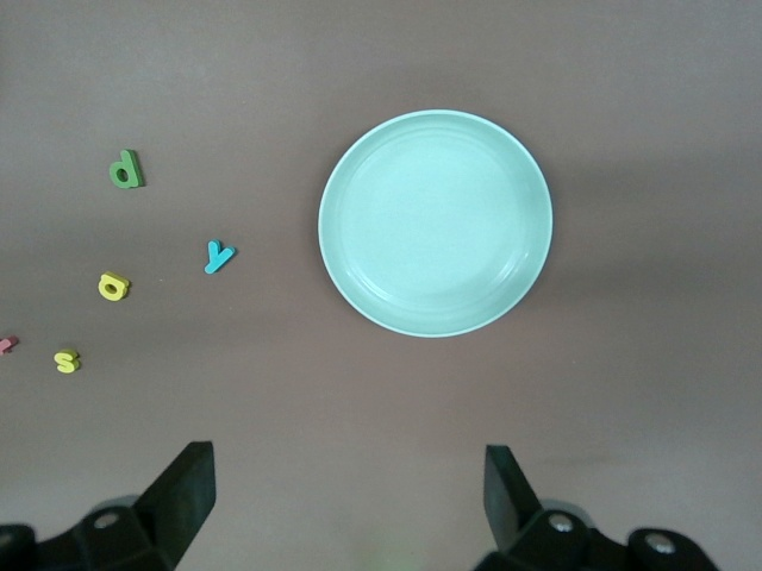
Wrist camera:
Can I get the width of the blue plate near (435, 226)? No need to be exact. 20 centimetres
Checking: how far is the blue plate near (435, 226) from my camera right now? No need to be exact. 41 centimetres
